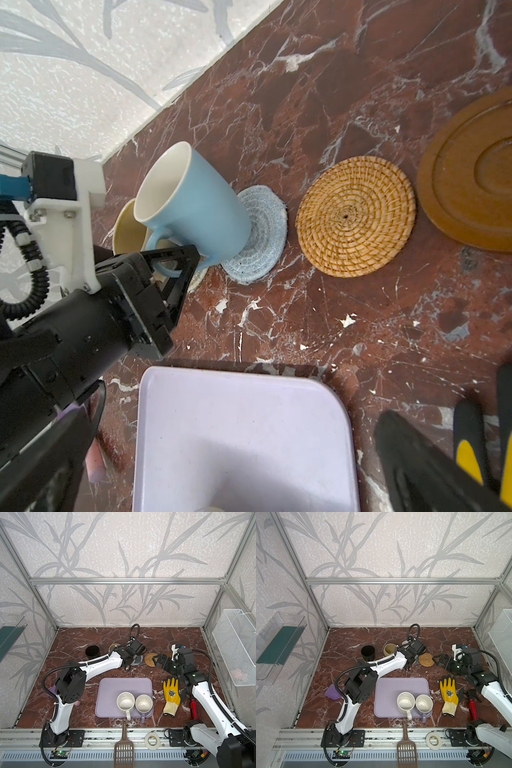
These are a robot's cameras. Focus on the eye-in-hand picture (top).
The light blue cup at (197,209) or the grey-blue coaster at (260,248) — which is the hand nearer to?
The light blue cup is nearer.
